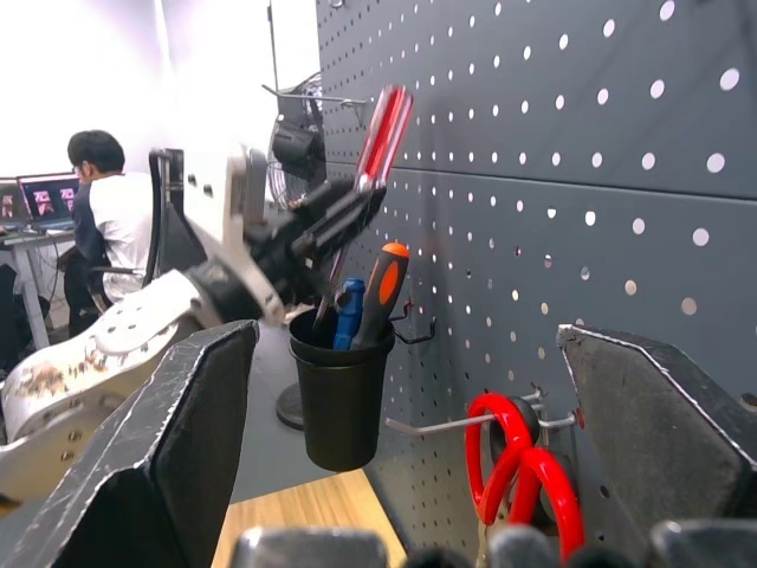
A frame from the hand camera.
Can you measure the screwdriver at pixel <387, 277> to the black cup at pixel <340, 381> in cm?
8.5
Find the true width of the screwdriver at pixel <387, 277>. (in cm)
2.3
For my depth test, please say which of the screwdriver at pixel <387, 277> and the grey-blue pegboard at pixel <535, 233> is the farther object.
screwdriver
